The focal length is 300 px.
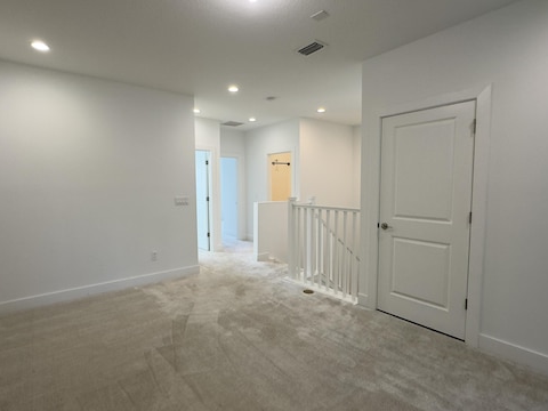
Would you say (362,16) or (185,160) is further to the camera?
(185,160)

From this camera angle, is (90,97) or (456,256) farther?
(90,97)

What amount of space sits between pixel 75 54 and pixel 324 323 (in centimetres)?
357

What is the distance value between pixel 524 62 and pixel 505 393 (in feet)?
7.45

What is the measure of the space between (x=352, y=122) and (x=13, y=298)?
633cm

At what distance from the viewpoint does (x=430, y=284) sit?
2.86 meters

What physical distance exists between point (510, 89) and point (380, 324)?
220cm

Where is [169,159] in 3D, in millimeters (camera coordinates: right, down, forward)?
(-1484, -649, 4138)

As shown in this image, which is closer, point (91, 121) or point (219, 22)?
point (219, 22)

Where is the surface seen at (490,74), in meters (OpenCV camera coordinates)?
(1.66, -1.01, 2.46)

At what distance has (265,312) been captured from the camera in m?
3.12

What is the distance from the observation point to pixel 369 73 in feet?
10.5

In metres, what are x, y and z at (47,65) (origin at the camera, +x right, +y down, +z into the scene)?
(-2.44, -1.50, 3.07)

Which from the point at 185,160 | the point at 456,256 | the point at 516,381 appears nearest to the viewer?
the point at 516,381

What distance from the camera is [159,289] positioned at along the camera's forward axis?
3729 millimetres

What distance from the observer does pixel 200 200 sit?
19.8 ft

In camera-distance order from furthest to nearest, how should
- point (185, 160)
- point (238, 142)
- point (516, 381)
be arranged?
point (238, 142)
point (185, 160)
point (516, 381)

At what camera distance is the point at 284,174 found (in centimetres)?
731

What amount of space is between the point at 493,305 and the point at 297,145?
4.22m

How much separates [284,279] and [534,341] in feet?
8.57

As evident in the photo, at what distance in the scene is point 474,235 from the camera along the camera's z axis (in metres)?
2.58

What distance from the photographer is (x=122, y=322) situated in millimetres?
2807

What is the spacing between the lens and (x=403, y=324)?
294 centimetres
